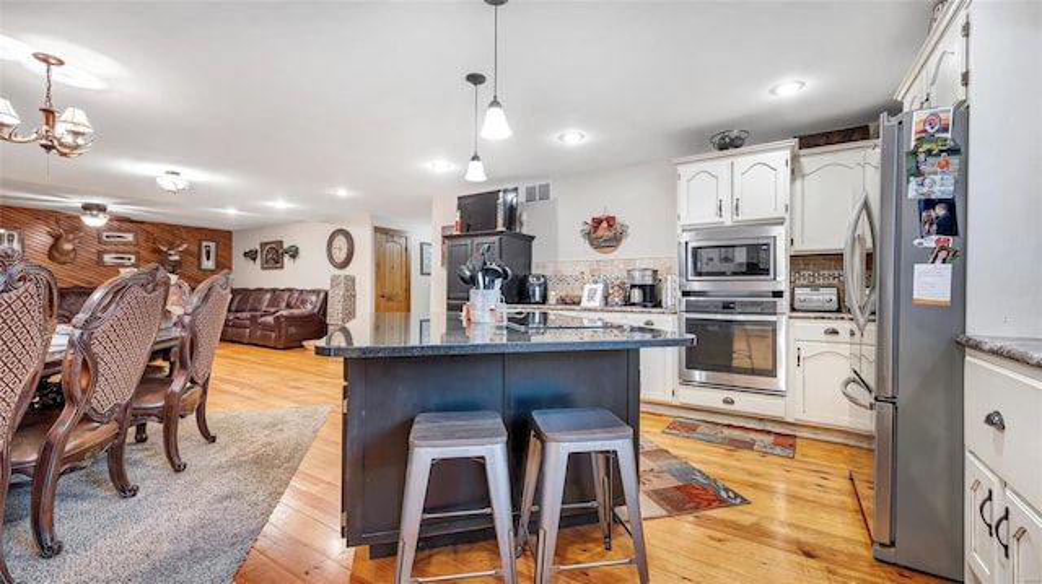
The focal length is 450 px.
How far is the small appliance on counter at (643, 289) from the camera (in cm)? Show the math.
Opposite edges: (643, 267), (644, 307)
Actual size: about 34.2 cm
Size in pixels = sqrt((644 - 643)^2 + (307 - 267)^2) = 40 px
Distance from the camera = focal length * actual size / size in pixels = 450 * 34.2 / 40 = 384.8 cm
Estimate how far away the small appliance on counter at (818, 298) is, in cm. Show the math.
Opposite edges: (792, 298), (839, 298)
Actual size: about 32.2 cm
Size in pixels = 839 - 792 = 47 px
Distance from the camera = focal length * actual size / size in pixels = 450 * 32.2 / 47 = 308.3 cm
